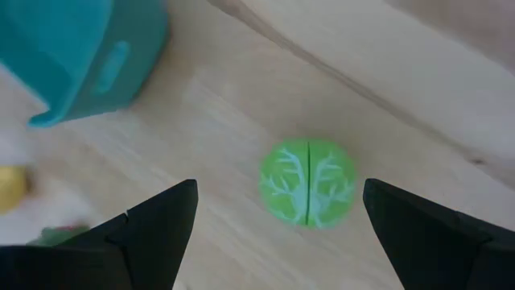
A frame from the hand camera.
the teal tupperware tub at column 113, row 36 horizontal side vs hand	left
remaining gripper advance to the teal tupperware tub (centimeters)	4.1
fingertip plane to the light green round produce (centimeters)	1.0
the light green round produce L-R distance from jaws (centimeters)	right by 1.2
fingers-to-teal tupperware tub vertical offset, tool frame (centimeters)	up by 6.3
